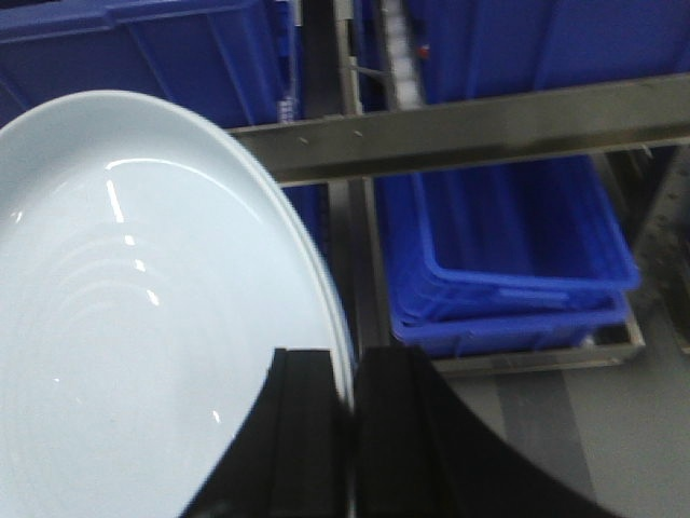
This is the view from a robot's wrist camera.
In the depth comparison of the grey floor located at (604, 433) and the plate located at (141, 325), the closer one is the plate.
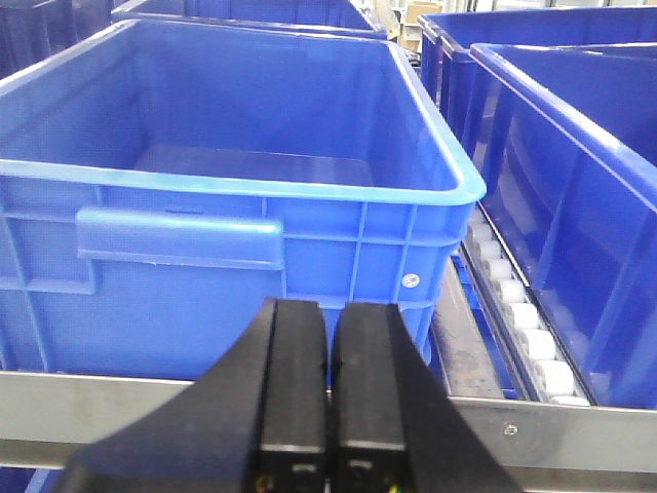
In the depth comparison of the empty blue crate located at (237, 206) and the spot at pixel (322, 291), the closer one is the empty blue crate located at (237, 206).
